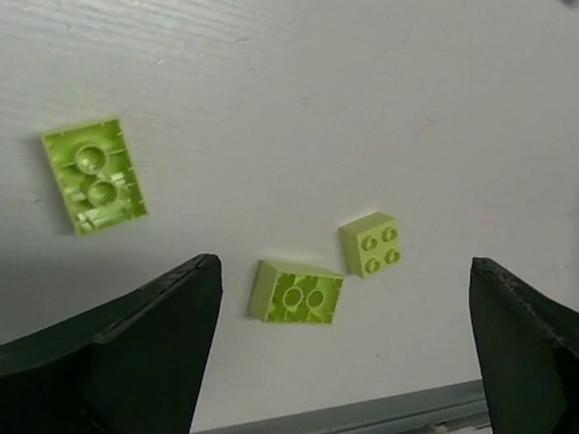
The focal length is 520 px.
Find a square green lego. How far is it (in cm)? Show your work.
Pixel: (89, 157)
Endpoints: (79, 126), (112, 226)
Span in the image = sqrt((112 - 79)^2 + (226 - 126)^2) = 105 px
Real span ≈ 4.5 cm
Distance = focal length * real span / span in the image = 520 * 4.5 / 105 = 22.3 cm
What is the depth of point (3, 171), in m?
0.222
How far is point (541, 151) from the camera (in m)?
0.439
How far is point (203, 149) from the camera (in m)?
0.271
